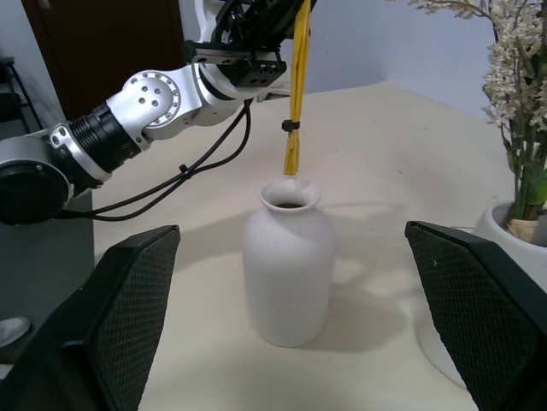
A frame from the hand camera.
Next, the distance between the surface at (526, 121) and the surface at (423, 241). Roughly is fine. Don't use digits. seventeen centimetres
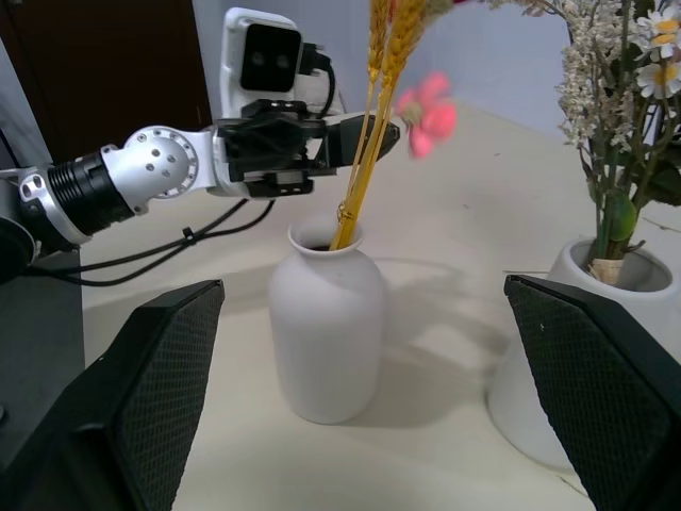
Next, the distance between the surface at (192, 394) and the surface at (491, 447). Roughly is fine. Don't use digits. twenty-five centimetres
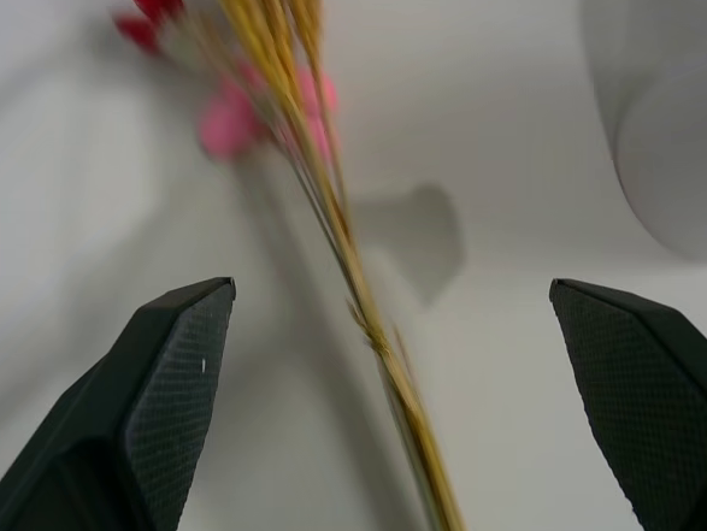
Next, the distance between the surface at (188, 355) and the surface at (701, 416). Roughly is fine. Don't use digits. seven centimetres
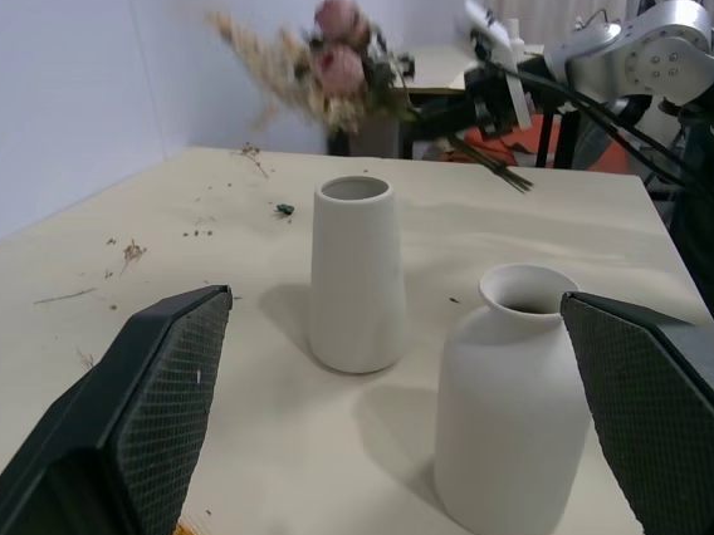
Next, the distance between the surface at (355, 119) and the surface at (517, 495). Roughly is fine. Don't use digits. twenty-five centimetres
